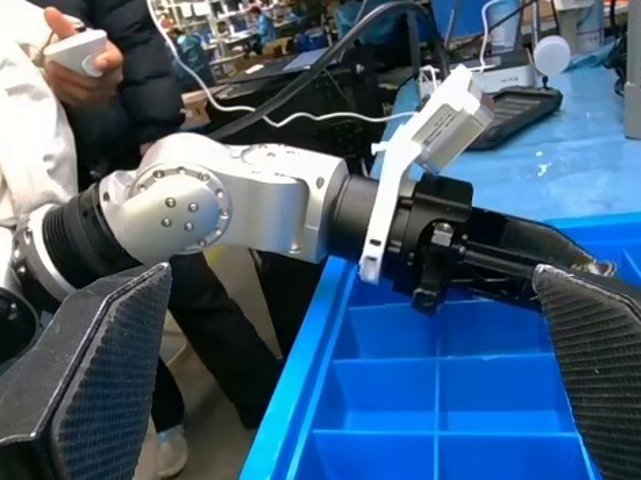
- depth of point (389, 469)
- 0.234 m.
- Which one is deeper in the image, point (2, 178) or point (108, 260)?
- Point (2, 178).
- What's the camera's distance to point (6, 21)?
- 0.556 m.
